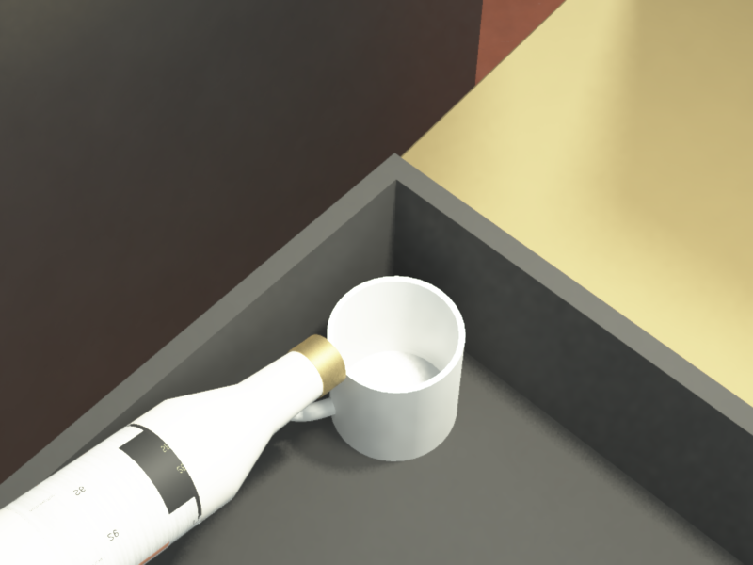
<question>Who is nearer to the camera, the bottle seen at [164, 468] or the mug seen at [394, 354]?</question>
<answer>bottle</answer>
<question>How far is the spot at pixel [260, 323] from me, looking through this camera, in inches? Digits only.</question>
<answer>30.2</answer>
<question>Checking: how far is the spot at pixel [170, 556] from my camera right now, in inches? Digits only.</question>
<answer>31.1</answer>
<question>Estimate the camera's range to the spot at pixel [17, 404]. (in inches) Digits only.</question>
<answer>41.9</answer>
<question>Need depth of the spot at pixel [101, 393] from the camera. (in inches) Digits only.</question>
<answer>45.6</answer>
